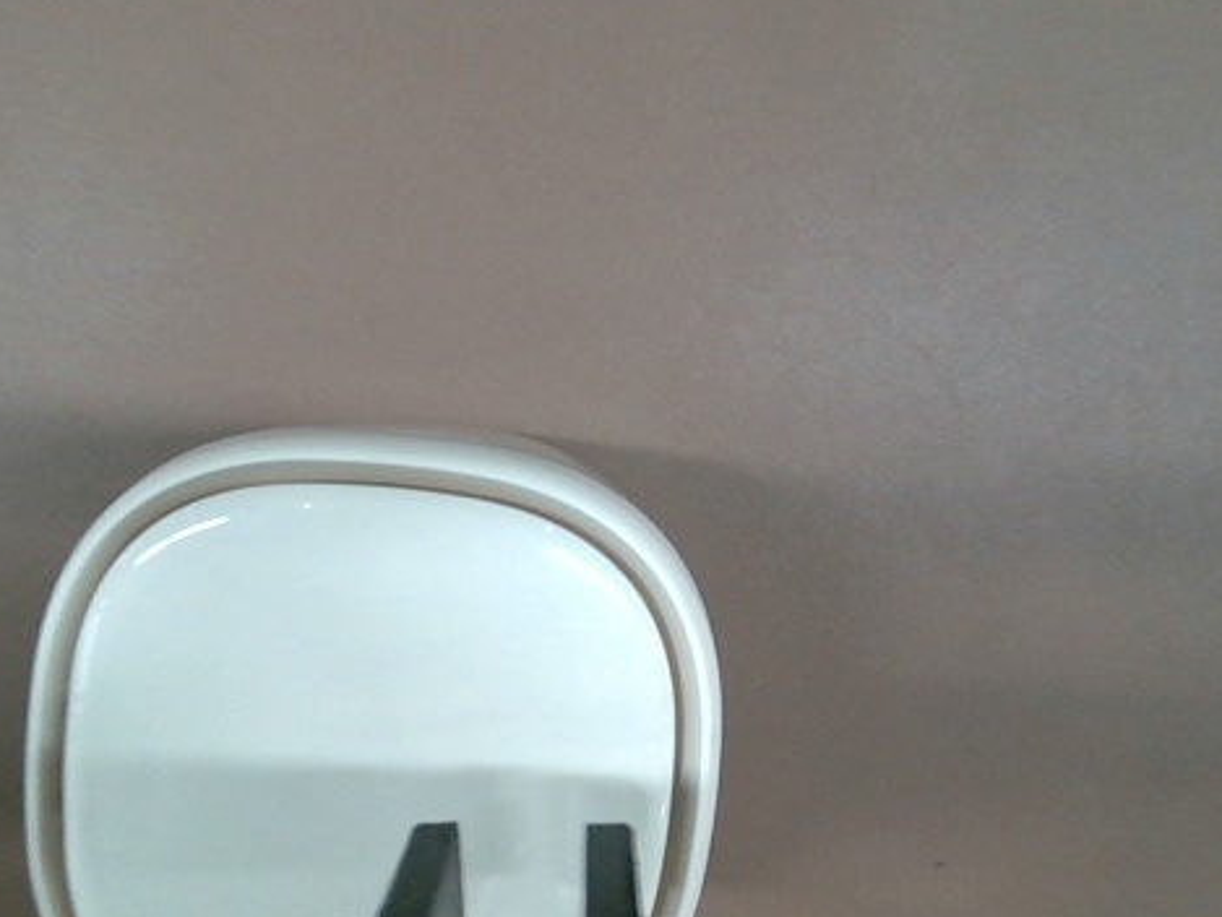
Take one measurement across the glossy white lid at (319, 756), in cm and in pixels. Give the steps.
Real span ~ 12.8 cm
Endpoints: (30, 731), (716, 791)
Apparent span = sqrt((716 - 30)**2 + (791 - 731)**2) = 689 px
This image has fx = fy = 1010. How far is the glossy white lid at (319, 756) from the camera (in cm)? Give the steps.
Distance = focal length * real span / apparent span = 1010 * 12.8 / 689 = 18.8 cm
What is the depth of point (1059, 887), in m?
0.342
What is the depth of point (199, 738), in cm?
18.2
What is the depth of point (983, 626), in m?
0.327
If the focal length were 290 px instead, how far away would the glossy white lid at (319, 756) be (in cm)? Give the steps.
Distance = focal length * real span / apparent span = 290 * 12.8 / 689 = 5.4 cm
